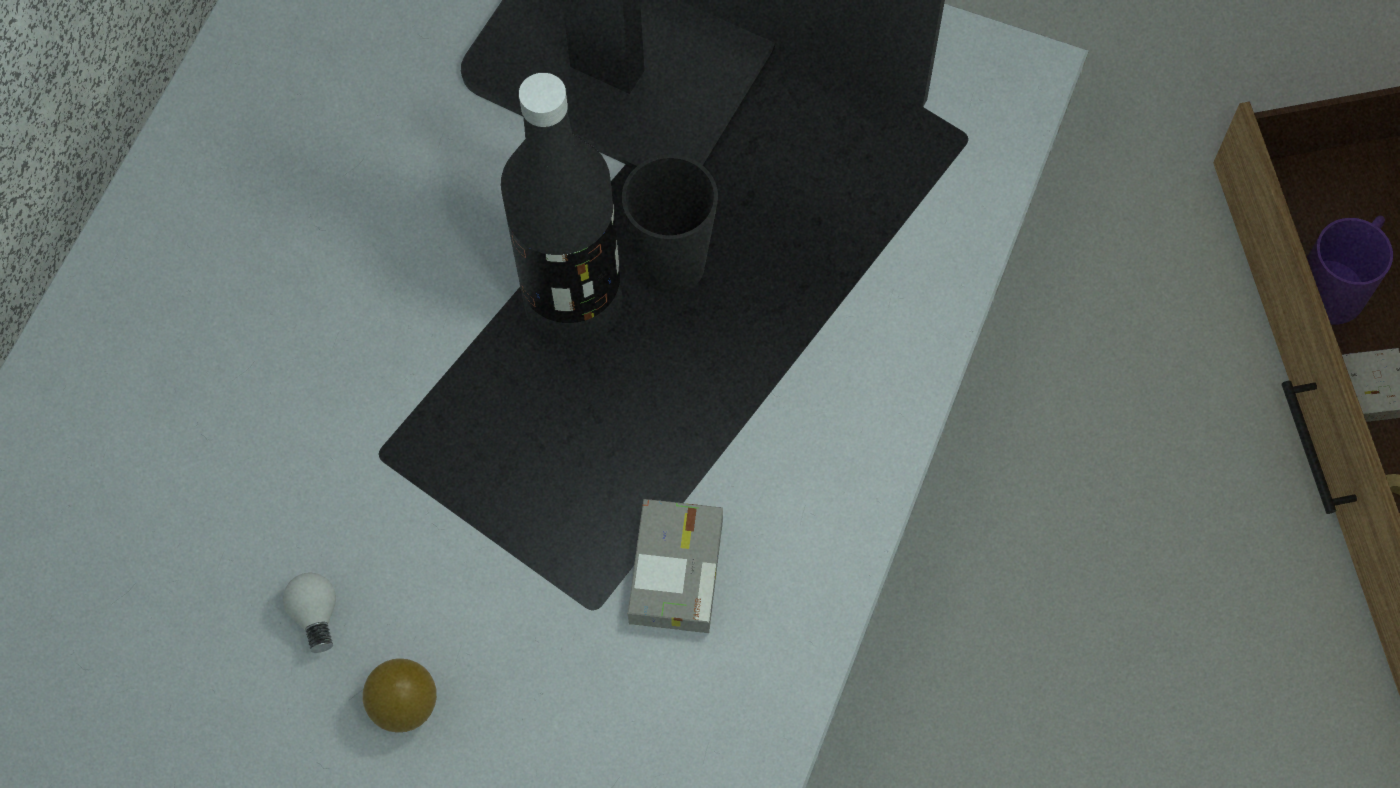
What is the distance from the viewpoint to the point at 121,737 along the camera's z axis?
4.700 ft

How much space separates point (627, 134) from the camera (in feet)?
5.30

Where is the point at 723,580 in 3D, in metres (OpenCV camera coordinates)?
(0.017, 0.136, 1.475)

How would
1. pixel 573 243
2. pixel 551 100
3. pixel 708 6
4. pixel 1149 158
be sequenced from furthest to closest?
1. pixel 1149 158
2. pixel 708 6
3. pixel 573 243
4. pixel 551 100

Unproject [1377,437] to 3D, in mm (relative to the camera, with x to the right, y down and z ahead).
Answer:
(750, 48, 2238)

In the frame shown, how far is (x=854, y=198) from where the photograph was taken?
160.1 cm

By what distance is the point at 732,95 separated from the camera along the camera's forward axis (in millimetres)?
1628

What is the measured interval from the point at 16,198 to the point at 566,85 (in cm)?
45.8

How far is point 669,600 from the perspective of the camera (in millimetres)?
1441

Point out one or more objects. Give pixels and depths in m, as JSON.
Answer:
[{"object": "box", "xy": [675, 566], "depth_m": 1.451}]

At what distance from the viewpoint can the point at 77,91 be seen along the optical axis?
1.68 m

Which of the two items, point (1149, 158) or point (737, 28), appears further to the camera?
point (1149, 158)

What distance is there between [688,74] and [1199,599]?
90.6 centimetres

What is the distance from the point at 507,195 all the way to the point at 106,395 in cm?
38.1

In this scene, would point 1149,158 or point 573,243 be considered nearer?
point 573,243

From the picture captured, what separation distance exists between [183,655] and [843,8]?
66.1 centimetres

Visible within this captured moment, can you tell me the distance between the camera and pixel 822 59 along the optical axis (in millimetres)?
1494

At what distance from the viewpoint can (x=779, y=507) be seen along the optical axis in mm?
1498
